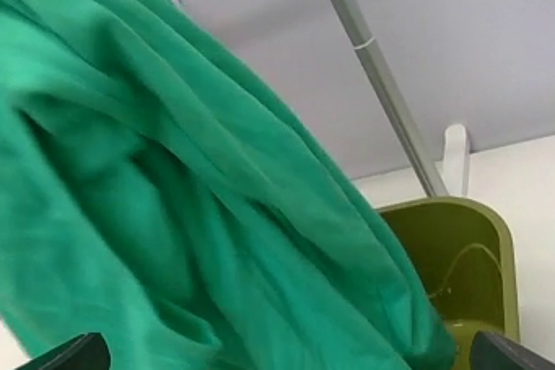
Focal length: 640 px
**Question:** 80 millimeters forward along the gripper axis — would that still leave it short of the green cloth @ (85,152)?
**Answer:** Yes

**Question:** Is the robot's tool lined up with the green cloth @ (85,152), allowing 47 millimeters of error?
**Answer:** No

